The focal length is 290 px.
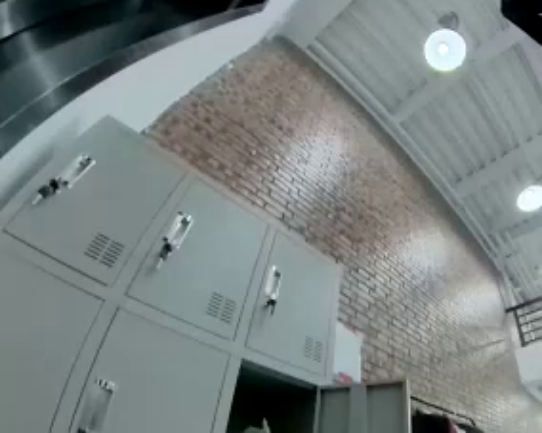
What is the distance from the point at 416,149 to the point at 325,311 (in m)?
3.871

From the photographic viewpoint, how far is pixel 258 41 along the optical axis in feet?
9.777

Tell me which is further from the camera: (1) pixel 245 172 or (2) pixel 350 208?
(2) pixel 350 208

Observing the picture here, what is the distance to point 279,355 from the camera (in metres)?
0.663

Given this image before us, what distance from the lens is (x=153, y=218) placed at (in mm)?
715

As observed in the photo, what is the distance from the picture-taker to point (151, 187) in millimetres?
764

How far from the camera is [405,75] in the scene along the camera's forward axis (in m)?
3.759

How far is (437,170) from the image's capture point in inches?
161.46

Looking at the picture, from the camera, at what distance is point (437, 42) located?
2.883 meters

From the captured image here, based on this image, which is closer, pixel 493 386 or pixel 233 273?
pixel 233 273

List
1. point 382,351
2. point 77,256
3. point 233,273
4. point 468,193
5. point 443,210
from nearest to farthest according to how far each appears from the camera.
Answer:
point 77,256, point 233,273, point 382,351, point 443,210, point 468,193

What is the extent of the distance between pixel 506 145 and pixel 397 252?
3.291 m

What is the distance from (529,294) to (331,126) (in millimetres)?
5355

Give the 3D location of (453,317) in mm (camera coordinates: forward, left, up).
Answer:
(2170, -1659, -869)

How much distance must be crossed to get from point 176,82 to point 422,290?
220.3 cm

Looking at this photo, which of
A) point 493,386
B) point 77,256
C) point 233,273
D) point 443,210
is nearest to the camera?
point 77,256

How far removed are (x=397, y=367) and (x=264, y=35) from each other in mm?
3360

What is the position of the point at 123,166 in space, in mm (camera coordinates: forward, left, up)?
(753, 377, 137)

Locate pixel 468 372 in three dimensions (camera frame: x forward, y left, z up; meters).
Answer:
(1.825, -1.674, -1.283)

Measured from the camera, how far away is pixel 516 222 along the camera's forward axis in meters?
4.131

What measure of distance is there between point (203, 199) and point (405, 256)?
6.289 ft

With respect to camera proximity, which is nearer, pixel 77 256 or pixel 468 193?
pixel 77 256

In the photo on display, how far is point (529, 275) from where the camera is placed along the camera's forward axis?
13.959 ft
